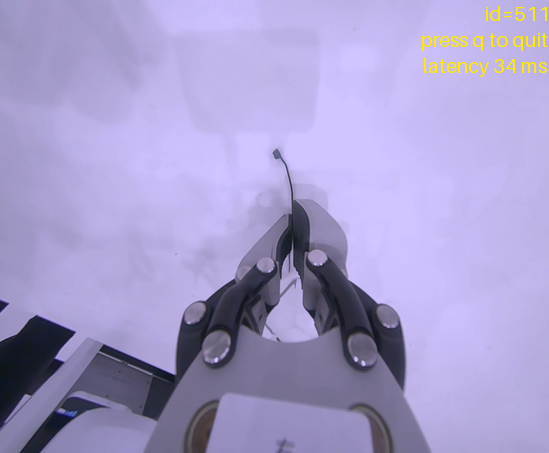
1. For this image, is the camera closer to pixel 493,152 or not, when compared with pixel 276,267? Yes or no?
no
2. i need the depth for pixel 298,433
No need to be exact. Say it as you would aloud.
forty-three millimetres
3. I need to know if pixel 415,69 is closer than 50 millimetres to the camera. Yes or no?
no
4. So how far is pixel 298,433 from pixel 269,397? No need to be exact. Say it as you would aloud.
eleven millimetres
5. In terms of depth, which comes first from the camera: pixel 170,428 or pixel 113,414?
pixel 170,428
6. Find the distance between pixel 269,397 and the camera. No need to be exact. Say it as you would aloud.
fifty-one millimetres
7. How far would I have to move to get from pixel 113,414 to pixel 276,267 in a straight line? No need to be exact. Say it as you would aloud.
four hundred four millimetres
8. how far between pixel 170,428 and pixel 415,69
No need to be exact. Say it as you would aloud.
one hundred fifty-six millimetres
